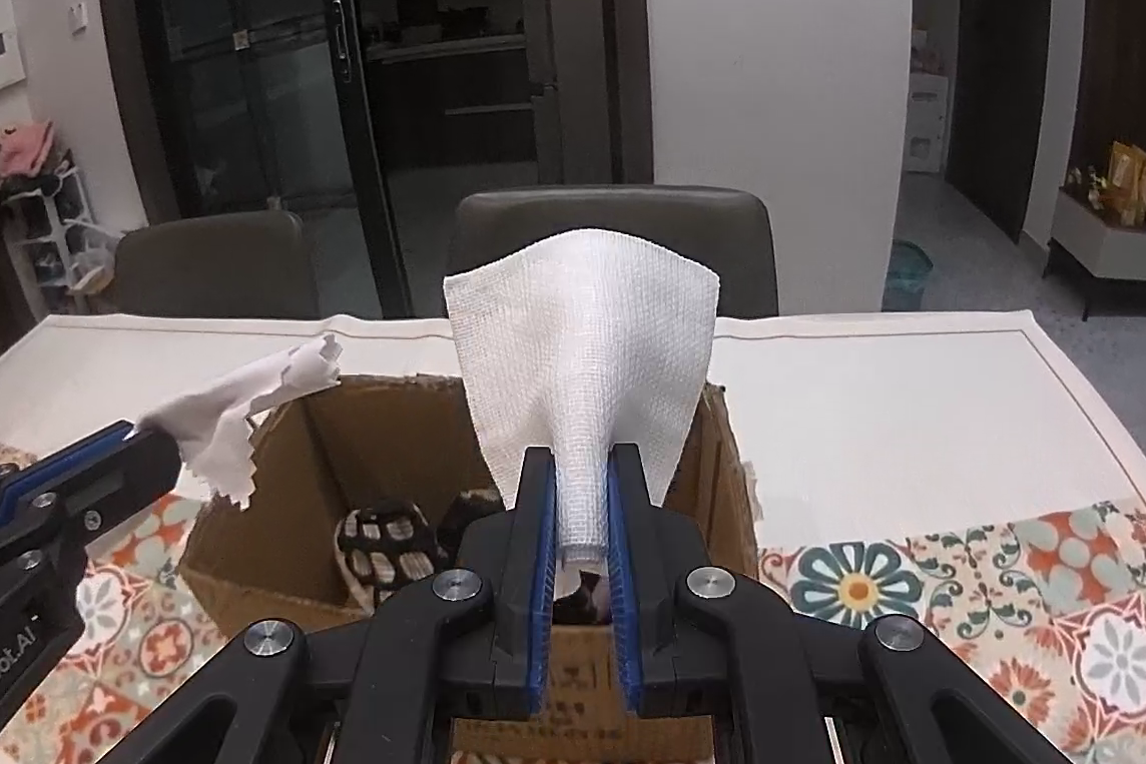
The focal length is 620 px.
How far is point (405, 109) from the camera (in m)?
3.388
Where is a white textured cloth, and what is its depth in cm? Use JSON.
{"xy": [209, 424], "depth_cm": 14.2}
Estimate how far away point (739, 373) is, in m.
0.555
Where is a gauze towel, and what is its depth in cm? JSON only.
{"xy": [582, 337], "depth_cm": 12.9}
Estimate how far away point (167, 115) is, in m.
1.564
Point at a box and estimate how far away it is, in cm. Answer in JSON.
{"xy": [349, 446], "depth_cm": 34.5}
